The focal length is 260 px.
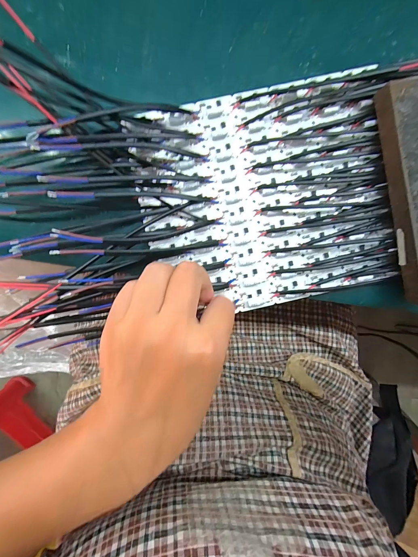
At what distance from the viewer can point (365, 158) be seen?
243 mm

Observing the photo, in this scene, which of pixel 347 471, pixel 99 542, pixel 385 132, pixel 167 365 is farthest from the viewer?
pixel 347 471

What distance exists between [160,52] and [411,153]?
238 millimetres

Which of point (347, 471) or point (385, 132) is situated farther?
point (347, 471)

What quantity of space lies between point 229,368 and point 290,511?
13.3 centimetres

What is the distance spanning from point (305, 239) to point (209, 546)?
23.5 centimetres

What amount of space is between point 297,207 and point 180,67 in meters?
0.169

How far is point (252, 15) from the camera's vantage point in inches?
9.30

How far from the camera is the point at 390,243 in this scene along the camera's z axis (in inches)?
9.56

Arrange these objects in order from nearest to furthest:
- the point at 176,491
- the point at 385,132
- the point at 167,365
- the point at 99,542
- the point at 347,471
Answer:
the point at 167,365 → the point at 99,542 → the point at 176,491 → the point at 385,132 → the point at 347,471

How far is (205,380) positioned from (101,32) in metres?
0.309

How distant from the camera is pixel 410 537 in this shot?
497 mm

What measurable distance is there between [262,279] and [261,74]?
0.627ft

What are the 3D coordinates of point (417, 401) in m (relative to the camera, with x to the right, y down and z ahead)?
(0.781, 0.459, 0.967)

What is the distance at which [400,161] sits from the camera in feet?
0.718

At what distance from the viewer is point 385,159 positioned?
233mm

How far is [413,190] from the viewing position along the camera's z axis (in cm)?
21.8

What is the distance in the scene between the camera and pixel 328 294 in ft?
0.815

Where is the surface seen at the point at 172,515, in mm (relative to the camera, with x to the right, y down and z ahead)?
(-24, 159, 173)

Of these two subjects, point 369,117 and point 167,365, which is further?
point 369,117

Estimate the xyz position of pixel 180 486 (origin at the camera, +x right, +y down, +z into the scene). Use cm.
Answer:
(-2.3, 16.5, 20.4)

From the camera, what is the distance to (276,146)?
24.1cm
